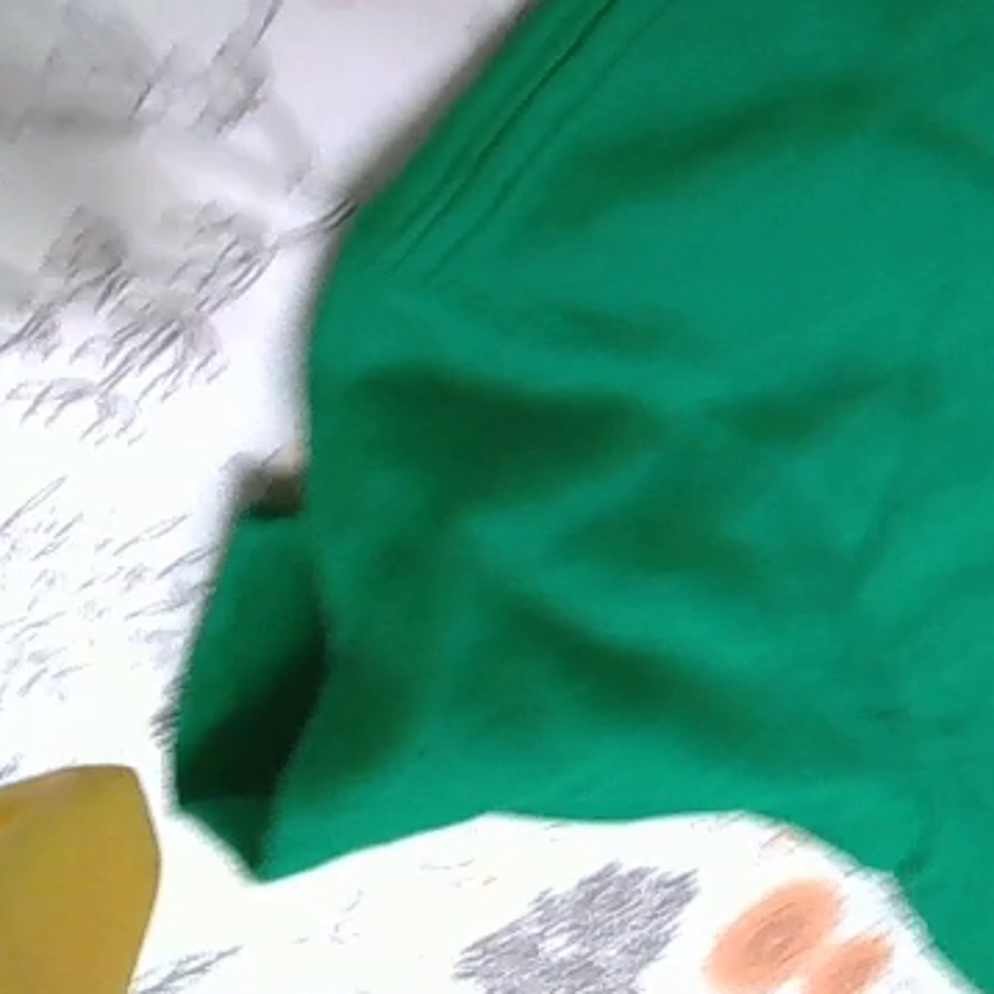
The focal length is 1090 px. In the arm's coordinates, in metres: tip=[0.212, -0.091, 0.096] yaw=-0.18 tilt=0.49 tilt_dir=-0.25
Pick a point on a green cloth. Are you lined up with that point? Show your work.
Green cloth: pixel (914, 381)
Where the gripper would land: (400, 438)
Error right in the picture ~ 0.094 m
Error up in the picture ~ -0.014 m, ignoring height (the point only appears above the landing spot because of the viewpoint)
Picture right, in the arm's axes = (cos(yaw), sin(yaw)) = (cos(-0.18), sin(-0.18)) = (0.984, -0.179)
Picture up, in the arm's axes = (-sin(yaw), cos(yaw)) = (0.179, 0.984)
Move = error right * picture right + error up * picture up = 0.094 * (0.984, -0.179) + (-0.014) * (0.179, 0.984) = (0.090, -0.031) m
Goal = tip + move = (0.212, -0.091) + (0.090, -0.031) = (0.302, -0.122) m
Length of the move = sqrt(0.090**2 + (-0.031)**2) = 0.095 m
Lined up (within 0.02 m)? 0.095 >= 0.02, so no
